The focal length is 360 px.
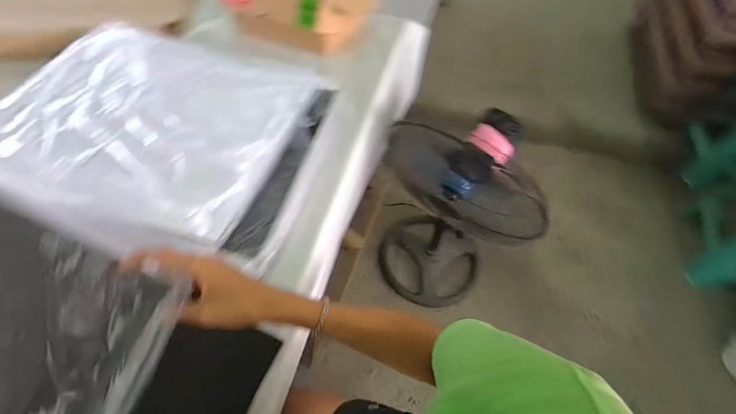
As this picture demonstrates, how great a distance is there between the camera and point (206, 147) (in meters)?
0.601

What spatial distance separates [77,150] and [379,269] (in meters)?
1.097

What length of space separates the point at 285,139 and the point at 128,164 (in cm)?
24.9

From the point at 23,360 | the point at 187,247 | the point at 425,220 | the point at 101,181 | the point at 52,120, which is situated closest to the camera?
the point at 23,360

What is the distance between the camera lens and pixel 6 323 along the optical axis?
30.4cm

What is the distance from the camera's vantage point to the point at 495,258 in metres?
1.491

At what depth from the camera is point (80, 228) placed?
1.502 feet

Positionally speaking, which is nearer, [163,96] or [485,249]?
[163,96]

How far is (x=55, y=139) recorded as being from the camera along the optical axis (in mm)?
608

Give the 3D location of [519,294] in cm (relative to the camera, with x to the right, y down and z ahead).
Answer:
(61.3, 35.2, 144.9)

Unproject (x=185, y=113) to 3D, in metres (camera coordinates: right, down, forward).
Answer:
(-0.326, -0.167, 0.642)

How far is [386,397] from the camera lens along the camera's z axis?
24.54 inches

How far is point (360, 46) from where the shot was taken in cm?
82.2

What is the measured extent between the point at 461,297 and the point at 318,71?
42.01 inches

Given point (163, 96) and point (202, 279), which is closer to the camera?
point (202, 279)

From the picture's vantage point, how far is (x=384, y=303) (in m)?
1.422

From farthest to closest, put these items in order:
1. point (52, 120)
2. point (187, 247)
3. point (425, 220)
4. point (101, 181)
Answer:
point (425, 220) > point (52, 120) > point (101, 181) > point (187, 247)

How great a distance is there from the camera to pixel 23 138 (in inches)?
23.87

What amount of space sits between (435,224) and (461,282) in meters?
0.263

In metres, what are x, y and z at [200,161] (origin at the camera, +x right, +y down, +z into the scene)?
(-0.272, -0.073, 0.582)

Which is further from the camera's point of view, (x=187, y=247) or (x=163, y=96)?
(x=163, y=96)

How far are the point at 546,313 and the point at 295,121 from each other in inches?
50.02

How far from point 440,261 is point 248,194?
1.067 m
